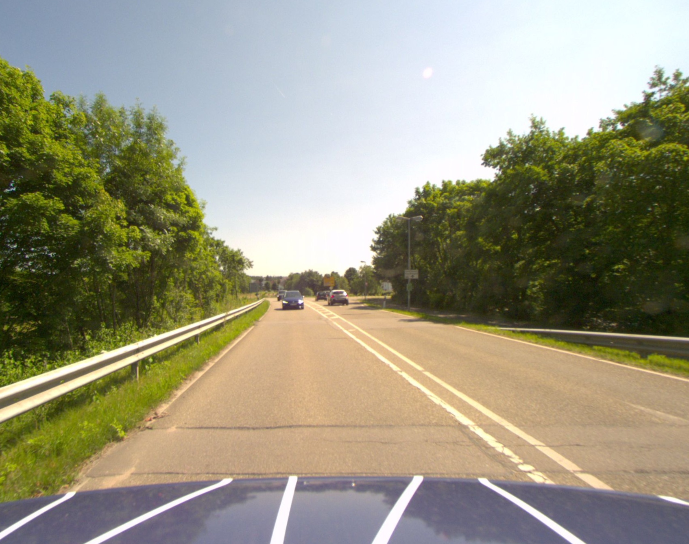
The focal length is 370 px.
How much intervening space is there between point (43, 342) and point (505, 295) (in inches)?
1012

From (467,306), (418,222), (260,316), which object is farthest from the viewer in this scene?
(418,222)

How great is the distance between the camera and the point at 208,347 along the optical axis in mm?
9369

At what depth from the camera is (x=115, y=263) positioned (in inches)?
398

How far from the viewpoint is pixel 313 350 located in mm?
9388

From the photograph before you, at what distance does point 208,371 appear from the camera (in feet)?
23.9

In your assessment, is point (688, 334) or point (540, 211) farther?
point (540, 211)

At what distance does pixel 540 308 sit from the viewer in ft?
69.5

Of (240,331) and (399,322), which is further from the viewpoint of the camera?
(399,322)

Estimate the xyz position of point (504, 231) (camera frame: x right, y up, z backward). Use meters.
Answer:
(9.08, 2.30, -23.39)

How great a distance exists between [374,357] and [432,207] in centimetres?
2452

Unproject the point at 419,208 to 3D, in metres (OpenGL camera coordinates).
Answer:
(5.89, 5.13, -32.08)

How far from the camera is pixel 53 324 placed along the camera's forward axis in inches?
465

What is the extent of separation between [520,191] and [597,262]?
14.2 feet

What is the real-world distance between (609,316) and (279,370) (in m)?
15.7

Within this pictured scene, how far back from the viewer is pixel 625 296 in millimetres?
15835

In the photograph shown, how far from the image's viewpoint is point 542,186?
18754 millimetres

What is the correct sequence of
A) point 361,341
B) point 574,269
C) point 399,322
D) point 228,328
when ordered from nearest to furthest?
point 361,341
point 228,328
point 399,322
point 574,269

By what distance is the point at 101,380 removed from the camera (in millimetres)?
4390

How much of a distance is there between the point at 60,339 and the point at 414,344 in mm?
12358

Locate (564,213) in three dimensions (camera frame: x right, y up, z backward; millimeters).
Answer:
(9565, 2541, -18264)

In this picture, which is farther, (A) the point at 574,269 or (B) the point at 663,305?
(A) the point at 574,269

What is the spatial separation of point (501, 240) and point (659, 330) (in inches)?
404
